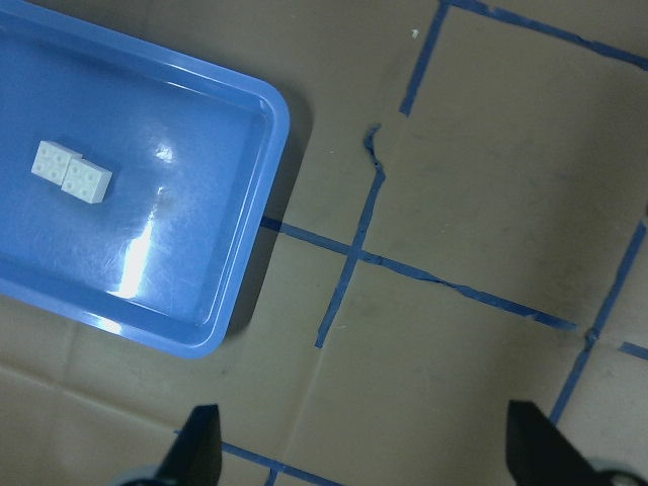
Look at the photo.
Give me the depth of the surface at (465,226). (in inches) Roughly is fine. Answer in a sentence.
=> Looking through the camera, the surface at (465,226) is about 17 in away.
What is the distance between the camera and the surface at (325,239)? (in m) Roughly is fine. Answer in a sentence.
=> The surface at (325,239) has a depth from the camera of 0.45 m.
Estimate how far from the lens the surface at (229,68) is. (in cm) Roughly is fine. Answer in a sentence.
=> Looking through the camera, the surface at (229,68) is about 43 cm away.
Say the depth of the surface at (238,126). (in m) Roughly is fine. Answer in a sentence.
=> Seen from the camera, the surface at (238,126) lies at a depth of 0.44 m.
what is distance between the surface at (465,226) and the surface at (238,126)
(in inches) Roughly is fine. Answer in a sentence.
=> The distance of the surface at (465,226) from the surface at (238,126) is about 9 in.
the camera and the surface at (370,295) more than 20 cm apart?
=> yes
